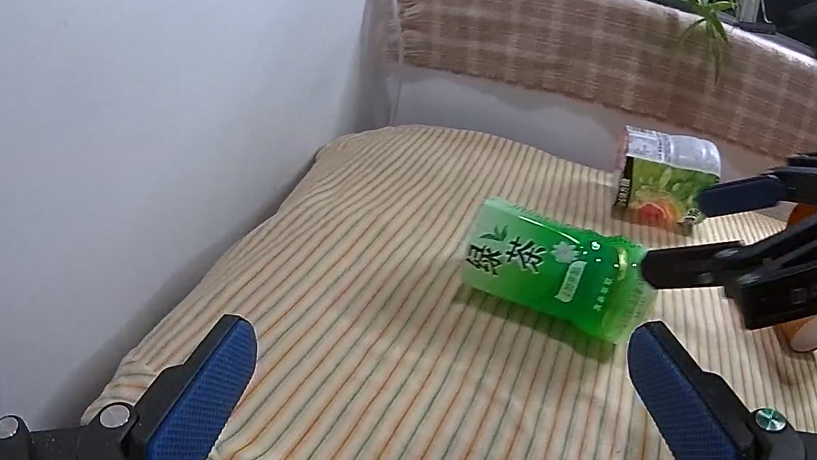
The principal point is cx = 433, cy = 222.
Estimate the camera-relative 3D coordinates of the bottle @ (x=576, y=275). Units: cm. Axes: x forward, y left, z up. -> 25.0, -8.0, -4.6
